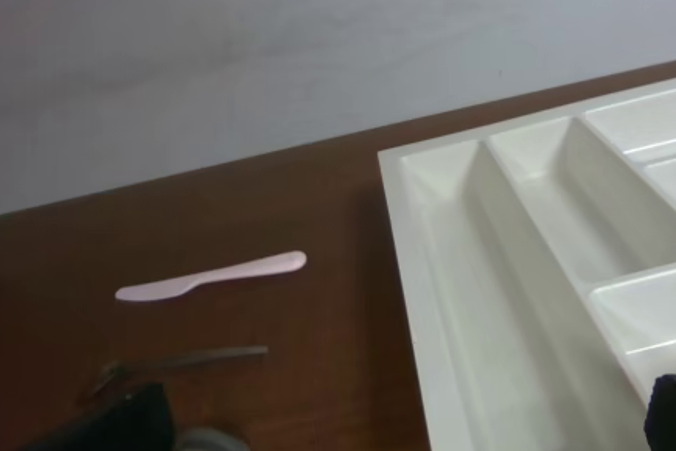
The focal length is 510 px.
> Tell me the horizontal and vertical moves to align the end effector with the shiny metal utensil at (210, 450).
11.3 centimeters left, 16.3 centimeters down
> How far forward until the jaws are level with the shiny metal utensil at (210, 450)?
12.5 centimeters
